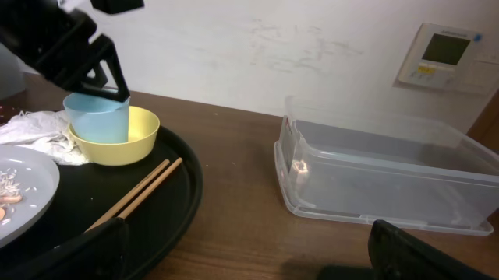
Moving the white napkin at (35, 131) toward the bowl at (122, 154): is that a move to the left or to the right in this view?

right

To put the bowl at (122, 154) where the plate at (26, 163) is, should it go right or left in the photo?

left

If a person nudged the tray at (94, 185) into line with the gripper, toward which side of the image would they nudge it?

right

Is the blue cup placed to the left of the hand?

Yep.

